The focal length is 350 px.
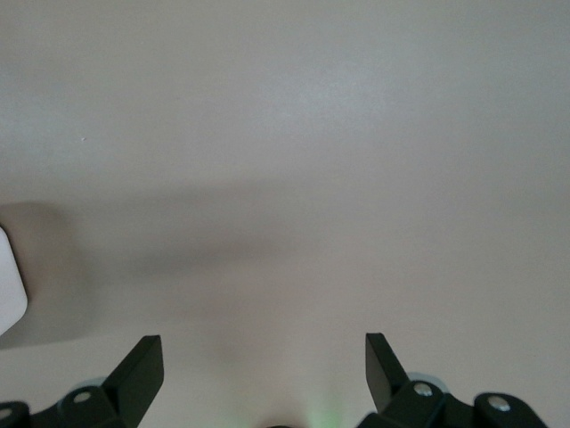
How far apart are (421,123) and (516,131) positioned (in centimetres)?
16.1

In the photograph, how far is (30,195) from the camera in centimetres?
56.5

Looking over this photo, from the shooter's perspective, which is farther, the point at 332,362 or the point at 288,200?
the point at 332,362

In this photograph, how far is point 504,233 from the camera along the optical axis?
604 millimetres

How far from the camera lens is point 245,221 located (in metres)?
0.59

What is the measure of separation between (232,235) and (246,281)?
0.09 metres

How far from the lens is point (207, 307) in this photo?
2.031 feet

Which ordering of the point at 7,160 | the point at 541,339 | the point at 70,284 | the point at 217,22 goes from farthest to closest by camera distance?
the point at 541,339, the point at 70,284, the point at 7,160, the point at 217,22

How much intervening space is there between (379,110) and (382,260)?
0.841 ft

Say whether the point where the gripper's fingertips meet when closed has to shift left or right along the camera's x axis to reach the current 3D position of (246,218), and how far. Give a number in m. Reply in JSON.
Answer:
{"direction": "left", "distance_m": 0.058}

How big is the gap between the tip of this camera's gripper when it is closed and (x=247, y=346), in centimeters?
51.4

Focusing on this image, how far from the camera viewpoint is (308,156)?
56.4 centimetres

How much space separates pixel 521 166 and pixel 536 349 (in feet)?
1.18

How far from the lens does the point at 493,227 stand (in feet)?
1.97

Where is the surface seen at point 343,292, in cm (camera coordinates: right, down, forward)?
(10.1, 13.8, 62.0)

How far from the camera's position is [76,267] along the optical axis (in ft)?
1.95

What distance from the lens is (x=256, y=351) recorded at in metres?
0.64

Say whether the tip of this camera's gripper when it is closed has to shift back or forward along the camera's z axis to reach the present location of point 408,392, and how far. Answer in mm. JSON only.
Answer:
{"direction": "back", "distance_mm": 60}

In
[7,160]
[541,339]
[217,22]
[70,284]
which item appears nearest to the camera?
[217,22]

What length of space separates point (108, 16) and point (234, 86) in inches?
8.28

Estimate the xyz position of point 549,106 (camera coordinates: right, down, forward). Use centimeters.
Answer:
(42.7, -17.8, 55.7)

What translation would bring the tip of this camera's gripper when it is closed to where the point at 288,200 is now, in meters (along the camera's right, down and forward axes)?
(0.012, -0.085, 0.416)

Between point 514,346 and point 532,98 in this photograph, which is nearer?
point 532,98

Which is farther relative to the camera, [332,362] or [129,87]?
[332,362]

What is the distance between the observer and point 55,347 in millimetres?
628

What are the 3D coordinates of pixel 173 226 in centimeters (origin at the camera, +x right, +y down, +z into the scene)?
(-19.3, 1.8, 58.4)

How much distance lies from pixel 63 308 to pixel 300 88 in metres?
0.56
